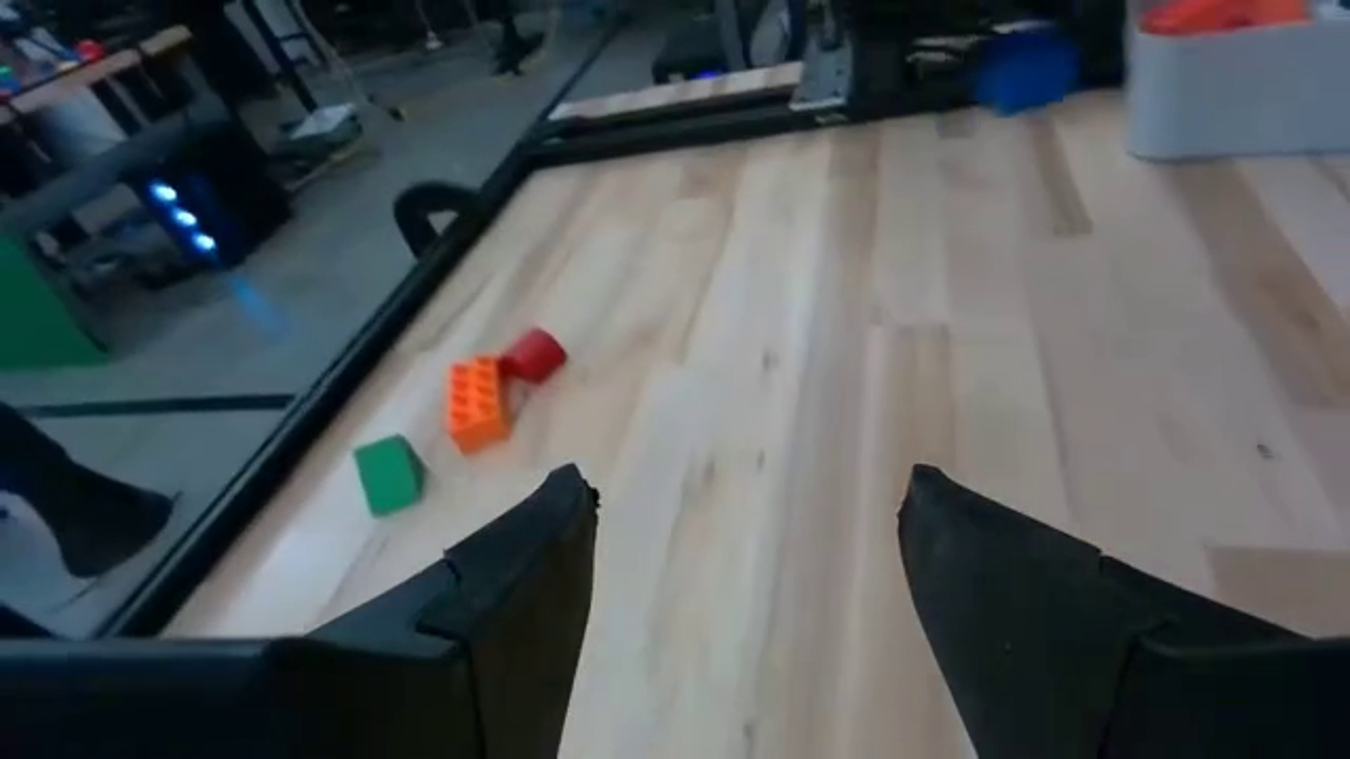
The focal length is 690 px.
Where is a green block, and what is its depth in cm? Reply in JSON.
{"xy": [391, 466], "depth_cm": 39.1}
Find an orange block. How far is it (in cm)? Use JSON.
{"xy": [475, 391], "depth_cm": 42.0}
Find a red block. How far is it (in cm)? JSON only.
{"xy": [536, 357], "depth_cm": 44.4}
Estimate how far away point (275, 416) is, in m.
2.18
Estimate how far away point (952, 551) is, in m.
0.09
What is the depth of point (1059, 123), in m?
0.53
